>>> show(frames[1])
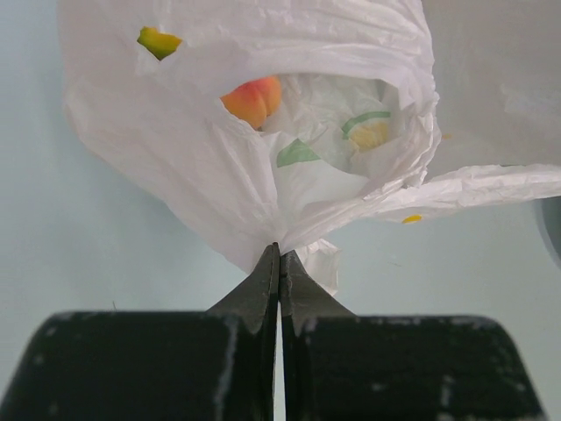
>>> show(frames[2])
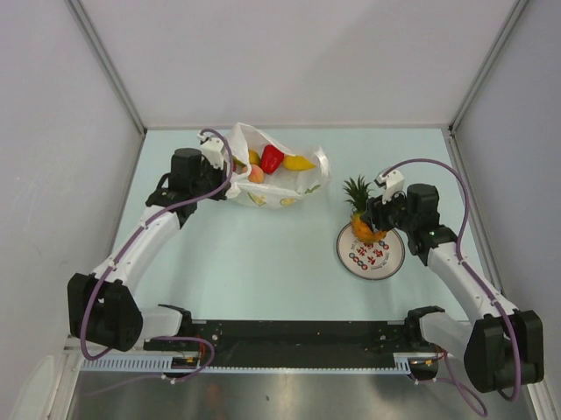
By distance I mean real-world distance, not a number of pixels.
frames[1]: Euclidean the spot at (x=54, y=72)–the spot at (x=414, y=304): 420 millimeters.
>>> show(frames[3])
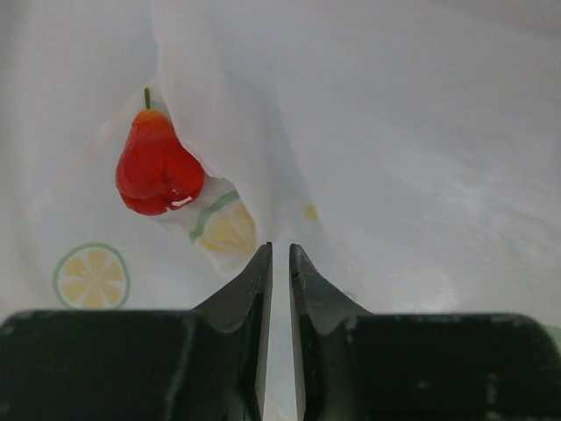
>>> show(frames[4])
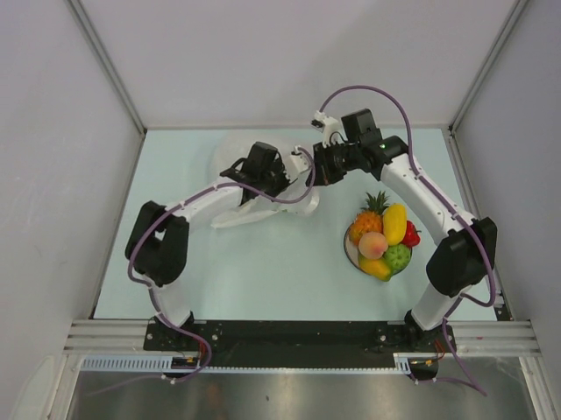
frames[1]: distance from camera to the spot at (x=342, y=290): 327 millimeters.
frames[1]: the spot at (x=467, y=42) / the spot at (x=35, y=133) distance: 458 millimeters.
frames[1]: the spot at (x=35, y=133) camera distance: 319 millimeters.
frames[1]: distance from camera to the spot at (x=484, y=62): 371 millimeters.
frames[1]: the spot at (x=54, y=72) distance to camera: 329 millimeters.
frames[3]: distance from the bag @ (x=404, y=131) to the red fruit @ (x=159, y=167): 168 millimeters.
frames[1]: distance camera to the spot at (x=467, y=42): 372 millimeters.
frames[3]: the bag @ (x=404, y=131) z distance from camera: 222 millimeters.
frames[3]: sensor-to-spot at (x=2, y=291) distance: 326 millimeters.
